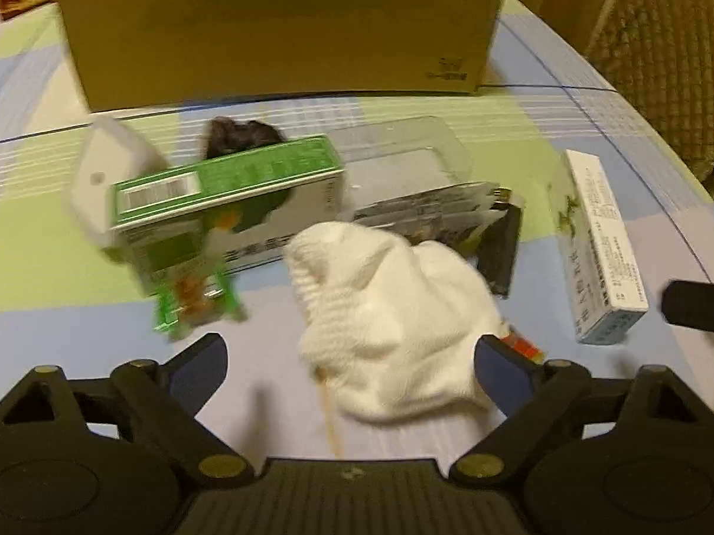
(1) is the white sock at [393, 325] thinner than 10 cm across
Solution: Yes
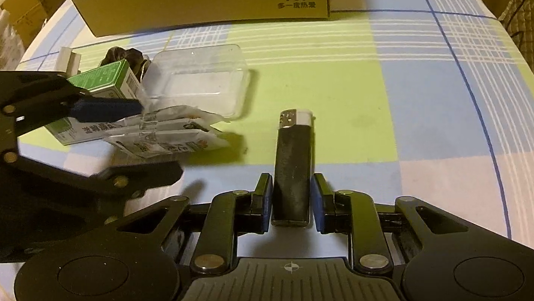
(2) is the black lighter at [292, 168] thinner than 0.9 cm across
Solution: No
